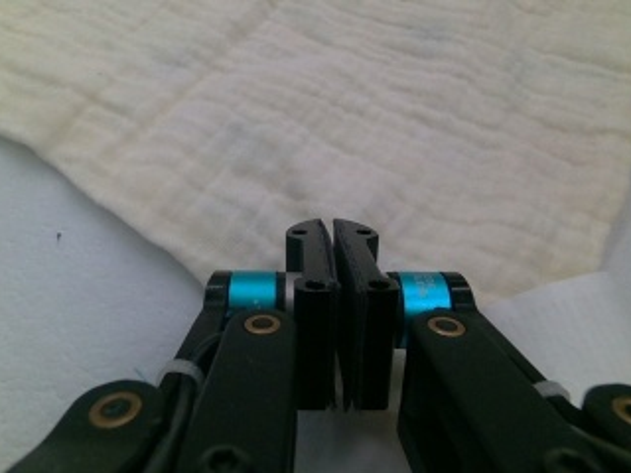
Could you work out the distance between point column 68, row 284 and point column 509, row 93, in mm? 156
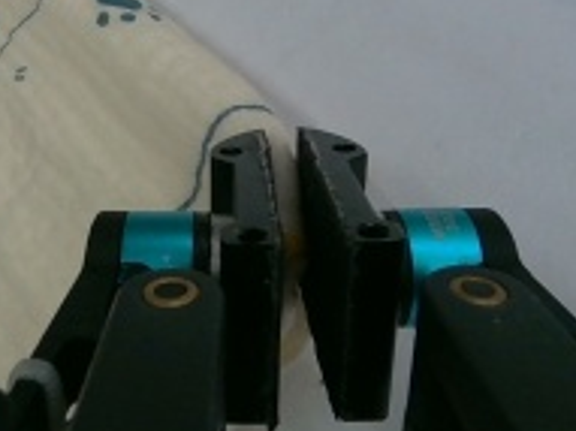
Could you work out the distance between point column 161, row 188 and point column 10, row 188, in mm? 44
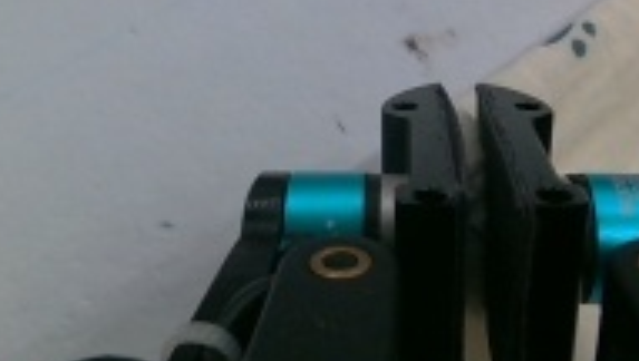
Could you work out the distance between point column 219, row 55 and point column 65, row 335, in mm? 62
